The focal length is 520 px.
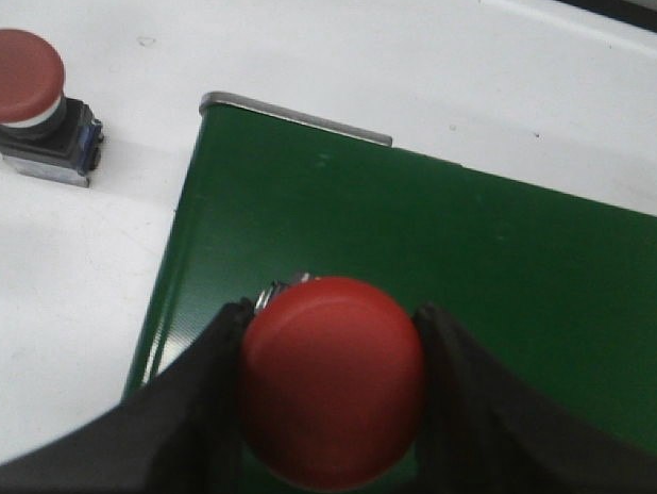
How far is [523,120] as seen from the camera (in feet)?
1.06

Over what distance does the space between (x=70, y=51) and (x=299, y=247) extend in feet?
0.59

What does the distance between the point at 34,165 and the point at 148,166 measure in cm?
5.1

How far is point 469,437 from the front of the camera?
0.09m

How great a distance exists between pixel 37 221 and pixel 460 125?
236mm

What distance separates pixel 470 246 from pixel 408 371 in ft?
0.39

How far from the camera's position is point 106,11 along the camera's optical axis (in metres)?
0.29

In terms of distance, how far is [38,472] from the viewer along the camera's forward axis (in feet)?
0.20

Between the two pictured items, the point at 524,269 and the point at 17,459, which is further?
the point at 524,269

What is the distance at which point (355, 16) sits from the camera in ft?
1.04

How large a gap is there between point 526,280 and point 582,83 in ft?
0.62

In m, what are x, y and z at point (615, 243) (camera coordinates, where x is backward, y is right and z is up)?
(-0.230, 0.126, 0.002)

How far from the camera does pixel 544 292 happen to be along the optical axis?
218mm

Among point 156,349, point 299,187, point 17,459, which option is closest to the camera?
point 17,459

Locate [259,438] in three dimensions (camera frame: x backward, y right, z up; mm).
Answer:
(-106, -14, -38)

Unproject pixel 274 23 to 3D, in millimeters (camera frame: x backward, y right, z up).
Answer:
(-306, -32, 133)

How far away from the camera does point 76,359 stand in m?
0.24

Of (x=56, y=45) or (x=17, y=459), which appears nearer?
(x=17, y=459)

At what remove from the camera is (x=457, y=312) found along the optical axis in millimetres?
209

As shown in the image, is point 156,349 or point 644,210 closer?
point 156,349

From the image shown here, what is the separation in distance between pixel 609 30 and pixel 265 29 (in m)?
0.24

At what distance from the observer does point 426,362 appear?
11.4 cm

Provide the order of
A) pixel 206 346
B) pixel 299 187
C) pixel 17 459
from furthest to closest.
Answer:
pixel 299 187
pixel 206 346
pixel 17 459
